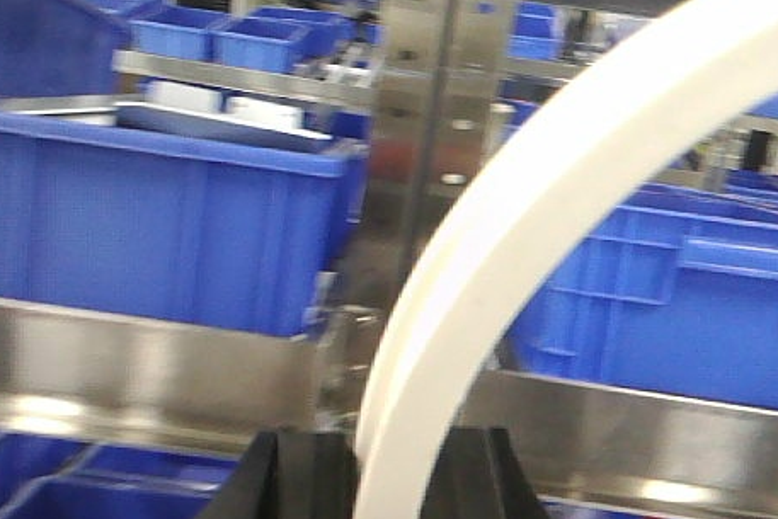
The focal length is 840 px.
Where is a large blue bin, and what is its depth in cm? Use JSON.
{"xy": [38, 208], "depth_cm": 68.5}
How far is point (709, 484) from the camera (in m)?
0.69
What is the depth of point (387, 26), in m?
0.70
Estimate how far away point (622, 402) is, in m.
0.67
